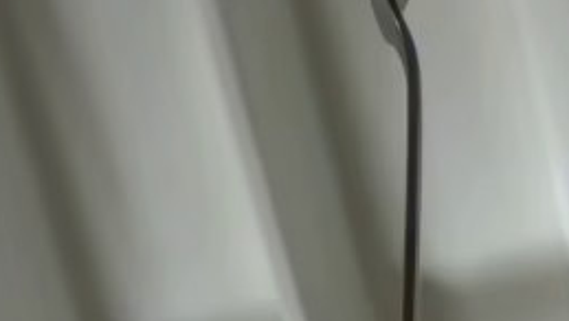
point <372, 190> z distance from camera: 25 centimetres
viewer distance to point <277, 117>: 23 centimetres
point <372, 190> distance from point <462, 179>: 3 centimetres
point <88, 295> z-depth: 27 centimetres
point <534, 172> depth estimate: 24 centimetres
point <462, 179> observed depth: 24 centimetres
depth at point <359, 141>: 25 centimetres
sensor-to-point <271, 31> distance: 24 centimetres
